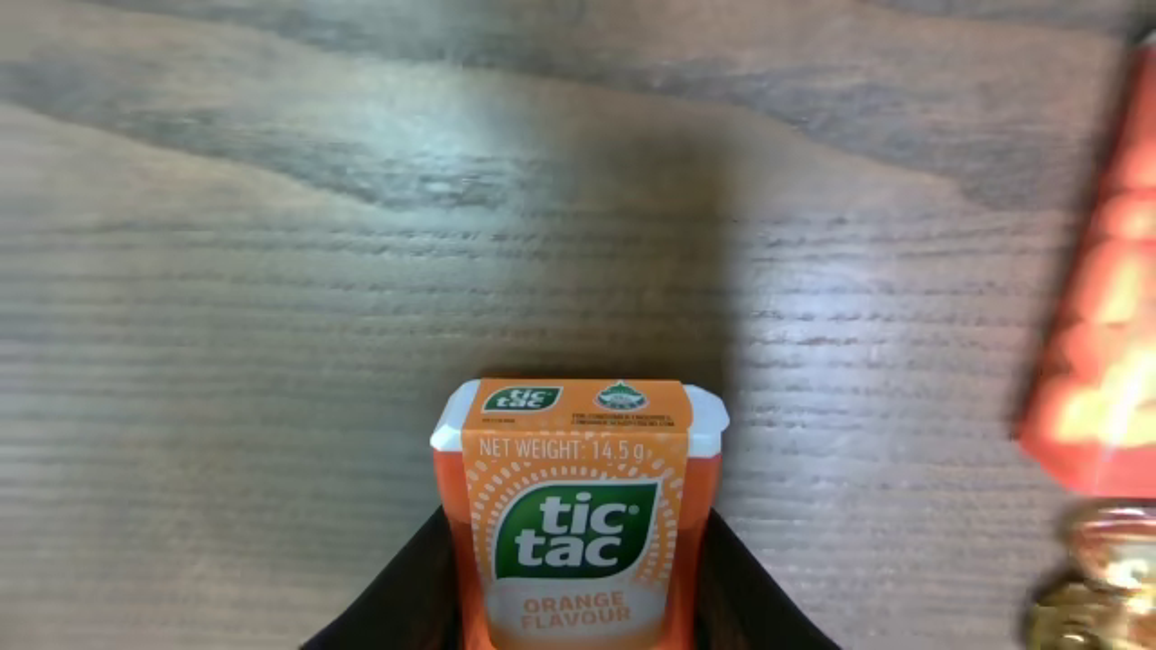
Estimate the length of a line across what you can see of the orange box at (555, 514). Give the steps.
True size ≈ 3.5 cm
Edge pixels: (447, 514), (708, 514)
Apparent size = 708 - 447 = 261 px
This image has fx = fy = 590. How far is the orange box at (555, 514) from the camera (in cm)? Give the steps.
Depth = focal length × true size / apparent size = 590 × 3.5 / 261 = 7.9 cm
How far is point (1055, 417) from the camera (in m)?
0.088
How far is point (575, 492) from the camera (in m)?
0.077
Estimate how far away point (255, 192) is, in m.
0.085
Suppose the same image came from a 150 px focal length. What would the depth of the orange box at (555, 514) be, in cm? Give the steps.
Depth = focal length × true size / apparent size = 150 × 3.5 / 261 = 2.0 cm
